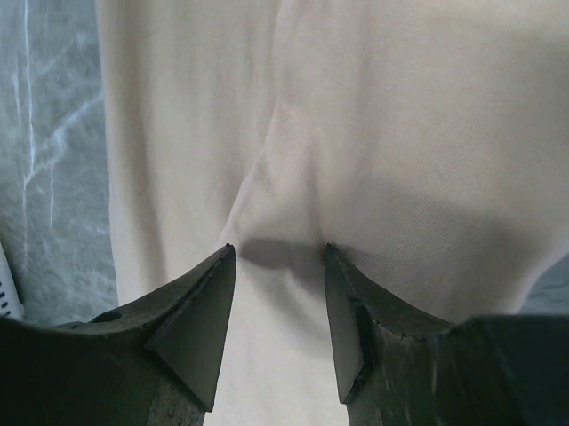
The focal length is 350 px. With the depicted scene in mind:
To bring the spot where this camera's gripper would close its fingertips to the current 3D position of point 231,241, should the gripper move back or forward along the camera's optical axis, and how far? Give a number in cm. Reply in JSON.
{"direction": "forward", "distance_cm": 2.1}

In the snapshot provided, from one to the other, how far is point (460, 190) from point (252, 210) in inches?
3.35

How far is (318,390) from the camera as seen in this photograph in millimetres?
185

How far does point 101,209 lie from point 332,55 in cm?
17.2

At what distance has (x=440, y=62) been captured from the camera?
0.357 feet

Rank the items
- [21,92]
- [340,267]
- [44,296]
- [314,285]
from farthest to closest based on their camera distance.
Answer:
[44,296] > [21,92] > [314,285] > [340,267]

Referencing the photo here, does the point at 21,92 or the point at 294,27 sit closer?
the point at 294,27

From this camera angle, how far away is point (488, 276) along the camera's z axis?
0.420 ft

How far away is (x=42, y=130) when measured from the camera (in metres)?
0.22

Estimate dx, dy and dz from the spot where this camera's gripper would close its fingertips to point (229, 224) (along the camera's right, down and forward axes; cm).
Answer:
(-2.4, -1.2, 1.9)

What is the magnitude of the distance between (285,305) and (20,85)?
20.6cm

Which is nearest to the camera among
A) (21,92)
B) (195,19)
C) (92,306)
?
(195,19)

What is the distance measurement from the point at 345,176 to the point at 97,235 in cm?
17.8

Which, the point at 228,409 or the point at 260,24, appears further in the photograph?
the point at 228,409

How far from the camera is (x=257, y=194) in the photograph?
0.15 metres

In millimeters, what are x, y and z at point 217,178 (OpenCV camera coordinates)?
(-35, -15, 165)

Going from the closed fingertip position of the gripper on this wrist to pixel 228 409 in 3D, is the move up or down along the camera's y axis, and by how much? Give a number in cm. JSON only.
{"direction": "down", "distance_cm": 10.9}

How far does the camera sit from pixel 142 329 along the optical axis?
63 mm

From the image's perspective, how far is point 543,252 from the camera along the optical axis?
0.374 feet

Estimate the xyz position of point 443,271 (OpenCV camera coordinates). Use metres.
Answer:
(0.059, 0.024, 0.136)

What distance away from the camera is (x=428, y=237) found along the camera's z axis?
0.440ft

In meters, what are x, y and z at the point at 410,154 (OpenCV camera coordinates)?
(0.043, -0.020, 0.127)

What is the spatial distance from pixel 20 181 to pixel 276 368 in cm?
22.4

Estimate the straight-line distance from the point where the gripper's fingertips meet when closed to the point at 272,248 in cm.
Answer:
1.6

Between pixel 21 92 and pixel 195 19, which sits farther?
pixel 21 92

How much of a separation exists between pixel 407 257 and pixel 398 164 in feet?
0.13

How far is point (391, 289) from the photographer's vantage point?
0.492 ft
